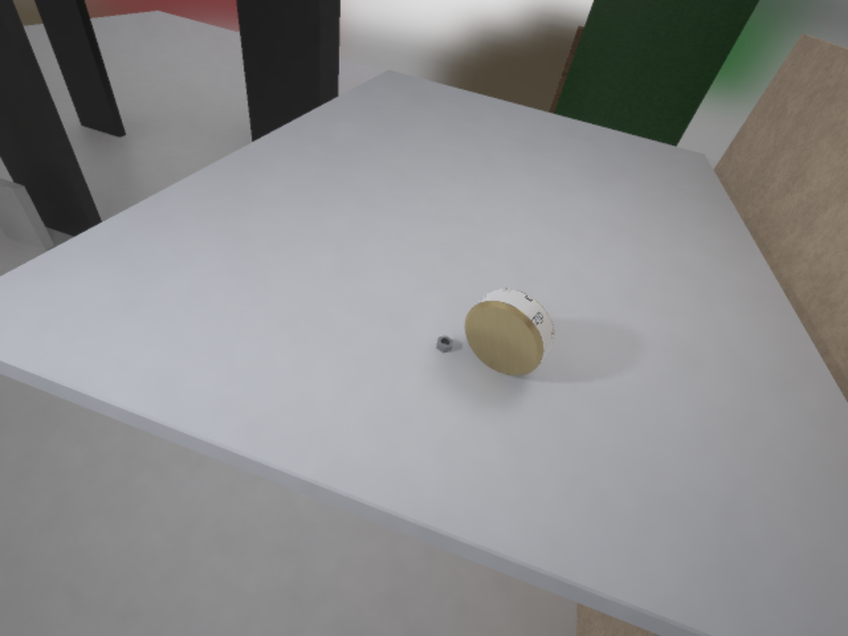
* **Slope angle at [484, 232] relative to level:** 0°
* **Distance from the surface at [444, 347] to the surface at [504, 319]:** 76 mm
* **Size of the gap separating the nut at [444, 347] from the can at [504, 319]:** 16 mm
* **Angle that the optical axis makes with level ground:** 42°
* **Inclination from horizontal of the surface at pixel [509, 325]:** 90°
